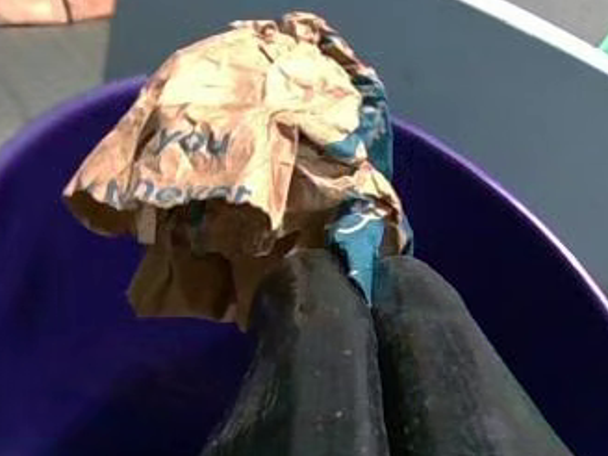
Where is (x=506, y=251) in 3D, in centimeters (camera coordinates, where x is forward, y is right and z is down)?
(37.3, 10.0, 1.2)

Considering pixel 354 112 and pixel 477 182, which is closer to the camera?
pixel 354 112

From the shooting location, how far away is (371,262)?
0.341 feet

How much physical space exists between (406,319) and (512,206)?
304mm

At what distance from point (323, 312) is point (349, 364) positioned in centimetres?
1.0

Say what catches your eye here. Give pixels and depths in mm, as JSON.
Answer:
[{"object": "crumpled paper wrapper", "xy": [240, 156], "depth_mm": 111}]

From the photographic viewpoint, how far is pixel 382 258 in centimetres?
10.8

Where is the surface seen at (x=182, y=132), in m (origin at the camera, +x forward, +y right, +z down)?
(0.117, -0.019, -0.015)

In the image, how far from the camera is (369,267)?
10.3 cm

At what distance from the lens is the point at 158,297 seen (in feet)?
0.451

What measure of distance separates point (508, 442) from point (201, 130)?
0.071 m

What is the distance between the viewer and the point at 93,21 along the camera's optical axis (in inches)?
24.30

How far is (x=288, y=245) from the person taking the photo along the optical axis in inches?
4.53

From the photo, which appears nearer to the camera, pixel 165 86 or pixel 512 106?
pixel 165 86

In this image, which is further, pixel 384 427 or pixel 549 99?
pixel 549 99

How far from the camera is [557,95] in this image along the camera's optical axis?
401 mm

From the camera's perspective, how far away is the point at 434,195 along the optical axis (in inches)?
15.00
